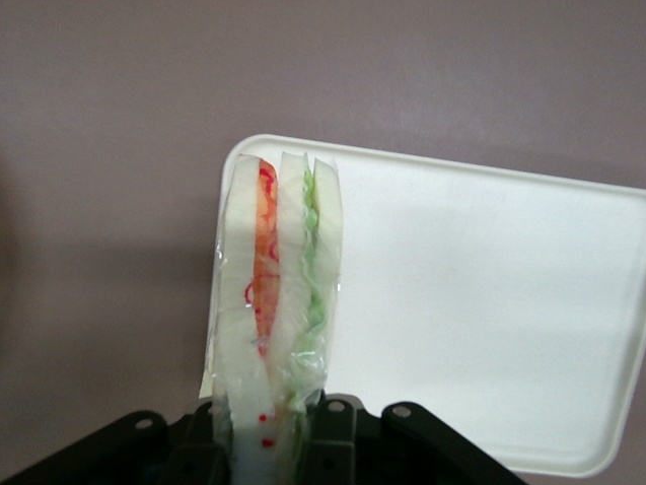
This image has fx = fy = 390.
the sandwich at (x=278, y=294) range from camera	12.7 cm
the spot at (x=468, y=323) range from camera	34.4 cm
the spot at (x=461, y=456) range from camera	9.5 cm
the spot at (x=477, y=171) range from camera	32.7 cm
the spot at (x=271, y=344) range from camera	12.1 cm
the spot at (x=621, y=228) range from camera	33.6 cm
